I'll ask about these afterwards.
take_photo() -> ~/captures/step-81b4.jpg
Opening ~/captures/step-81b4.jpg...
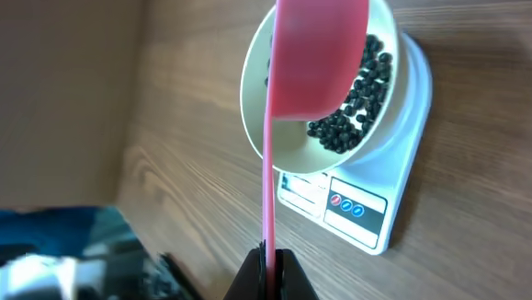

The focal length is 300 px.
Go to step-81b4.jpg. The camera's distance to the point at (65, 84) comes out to 77.4 cm.
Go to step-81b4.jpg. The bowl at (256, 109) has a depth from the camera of 31.8 cm.
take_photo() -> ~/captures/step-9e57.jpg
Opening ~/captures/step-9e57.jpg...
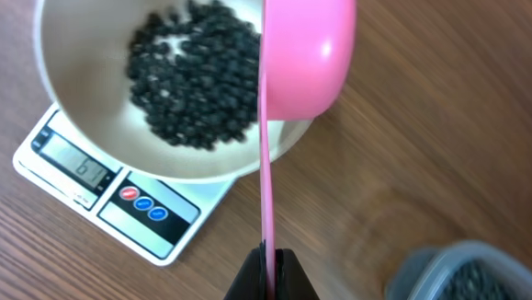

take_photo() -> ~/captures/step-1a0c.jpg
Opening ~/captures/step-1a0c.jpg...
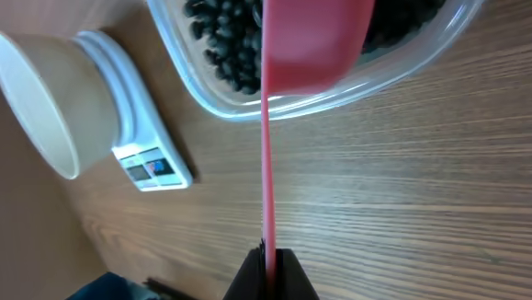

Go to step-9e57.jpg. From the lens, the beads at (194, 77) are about 23.4 cm away.
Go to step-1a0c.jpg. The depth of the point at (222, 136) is 31.0 cm.
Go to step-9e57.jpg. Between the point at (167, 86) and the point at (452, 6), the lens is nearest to the point at (167, 86).
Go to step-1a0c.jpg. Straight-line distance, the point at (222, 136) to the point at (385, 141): 16.7 cm.
